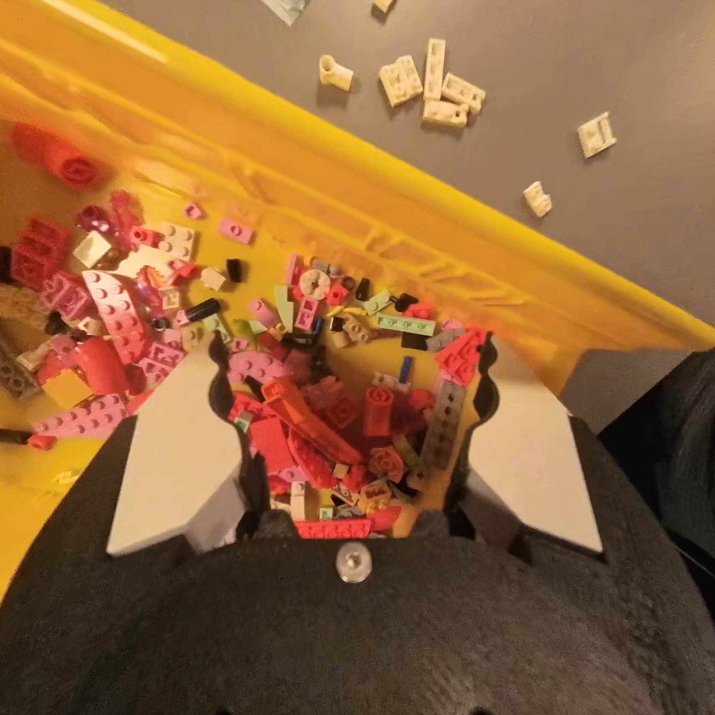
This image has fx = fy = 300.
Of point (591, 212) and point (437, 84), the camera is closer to point (437, 84).
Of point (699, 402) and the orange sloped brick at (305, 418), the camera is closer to the orange sloped brick at (305, 418).
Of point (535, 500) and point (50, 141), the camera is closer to point (535, 500).
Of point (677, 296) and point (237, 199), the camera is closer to point (237, 199).
